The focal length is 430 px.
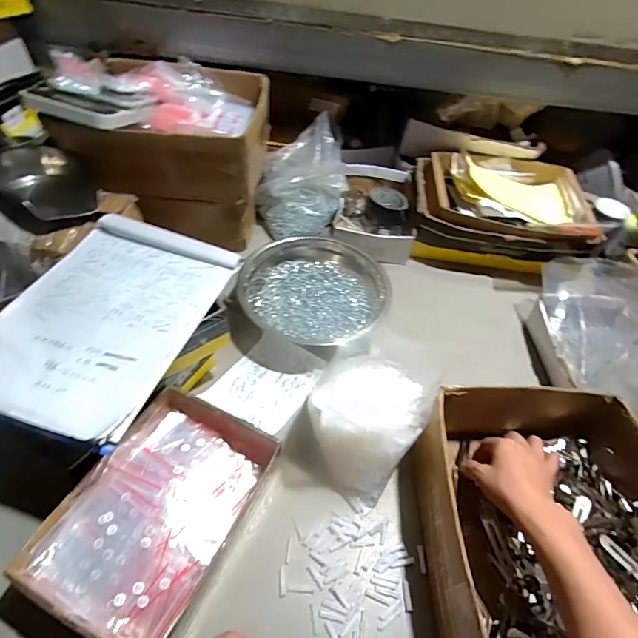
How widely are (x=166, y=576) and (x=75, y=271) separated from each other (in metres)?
0.39

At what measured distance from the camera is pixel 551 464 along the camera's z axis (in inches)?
20.24

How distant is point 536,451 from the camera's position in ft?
1.70

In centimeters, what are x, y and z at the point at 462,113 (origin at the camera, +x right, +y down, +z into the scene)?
(30.2, -43.2, 91.0)

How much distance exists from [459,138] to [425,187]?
5.78 inches

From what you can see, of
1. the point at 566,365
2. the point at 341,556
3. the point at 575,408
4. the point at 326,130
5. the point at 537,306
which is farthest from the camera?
the point at 326,130

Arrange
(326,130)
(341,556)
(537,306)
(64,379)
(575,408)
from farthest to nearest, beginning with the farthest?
(326,130) → (537,306) → (575,408) → (341,556) → (64,379)

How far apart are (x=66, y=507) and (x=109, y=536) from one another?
5.5cm

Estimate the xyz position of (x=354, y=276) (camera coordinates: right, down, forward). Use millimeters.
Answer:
(66, -80, 809)

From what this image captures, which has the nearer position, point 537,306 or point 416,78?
point 537,306

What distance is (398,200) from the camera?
95.4 centimetres

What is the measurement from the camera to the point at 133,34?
807 mm

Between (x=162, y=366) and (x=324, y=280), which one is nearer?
(x=162, y=366)

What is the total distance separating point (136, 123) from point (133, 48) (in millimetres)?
237

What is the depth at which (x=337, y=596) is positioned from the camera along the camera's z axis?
1.602ft

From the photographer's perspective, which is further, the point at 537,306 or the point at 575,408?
the point at 537,306

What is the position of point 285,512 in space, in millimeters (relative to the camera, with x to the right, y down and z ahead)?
(-42, 244, 545)

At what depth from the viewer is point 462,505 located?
0.57m

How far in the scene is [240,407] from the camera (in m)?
0.64

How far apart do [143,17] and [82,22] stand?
0.12 meters

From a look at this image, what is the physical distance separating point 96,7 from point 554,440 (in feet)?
3.50

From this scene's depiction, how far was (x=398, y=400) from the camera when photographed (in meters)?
0.57

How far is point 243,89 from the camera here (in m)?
0.83
